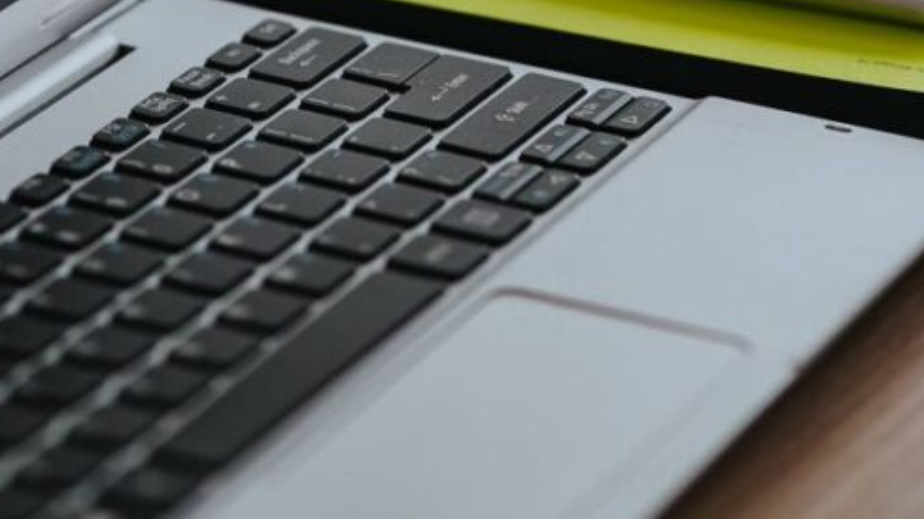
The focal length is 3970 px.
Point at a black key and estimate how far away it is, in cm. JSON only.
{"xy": [297, 370], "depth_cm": 58.6}
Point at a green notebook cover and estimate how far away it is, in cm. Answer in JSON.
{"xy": [684, 31], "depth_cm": 67.6}
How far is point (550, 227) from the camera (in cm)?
62.2
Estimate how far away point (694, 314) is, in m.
0.60
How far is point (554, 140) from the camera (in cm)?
64.4
